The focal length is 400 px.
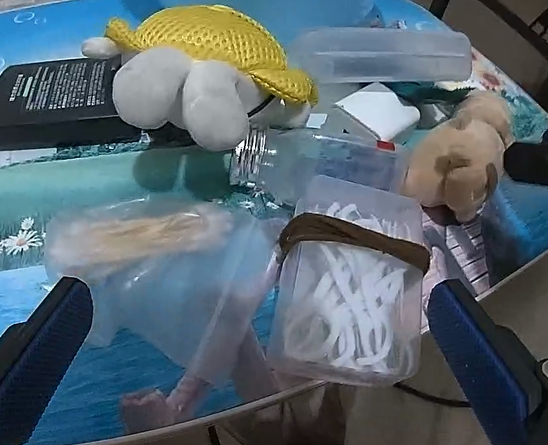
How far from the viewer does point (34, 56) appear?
0.782 ft

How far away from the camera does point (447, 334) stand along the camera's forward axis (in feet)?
0.320

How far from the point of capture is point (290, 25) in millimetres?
253

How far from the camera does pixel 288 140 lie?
0.176 meters

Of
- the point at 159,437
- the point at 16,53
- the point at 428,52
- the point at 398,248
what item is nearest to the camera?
the point at 159,437

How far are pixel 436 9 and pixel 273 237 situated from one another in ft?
3.089

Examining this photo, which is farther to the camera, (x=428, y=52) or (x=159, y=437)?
(x=428, y=52)

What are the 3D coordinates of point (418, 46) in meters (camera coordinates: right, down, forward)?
(0.088, -0.102, 0.211)

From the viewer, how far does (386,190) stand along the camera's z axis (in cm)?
18.1

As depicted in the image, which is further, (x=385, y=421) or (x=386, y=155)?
(x=385, y=421)

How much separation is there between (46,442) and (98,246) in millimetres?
80

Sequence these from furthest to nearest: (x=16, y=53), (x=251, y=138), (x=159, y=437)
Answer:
(x=16, y=53), (x=251, y=138), (x=159, y=437)

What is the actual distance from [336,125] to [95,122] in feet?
0.433

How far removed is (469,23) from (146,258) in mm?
1315

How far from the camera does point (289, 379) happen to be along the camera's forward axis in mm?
147

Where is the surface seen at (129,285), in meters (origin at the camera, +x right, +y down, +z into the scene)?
(-0.051, 0.024, 0.135)

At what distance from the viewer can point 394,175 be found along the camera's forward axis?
0.179 metres

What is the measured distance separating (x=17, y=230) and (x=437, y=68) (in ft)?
0.812

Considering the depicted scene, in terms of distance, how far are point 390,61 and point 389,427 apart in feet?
0.840

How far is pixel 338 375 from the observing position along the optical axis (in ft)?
0.435

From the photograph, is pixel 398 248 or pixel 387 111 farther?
pixel 387 111

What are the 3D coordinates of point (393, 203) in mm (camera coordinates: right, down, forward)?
(51, -7, 166)

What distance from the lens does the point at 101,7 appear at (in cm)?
29.3
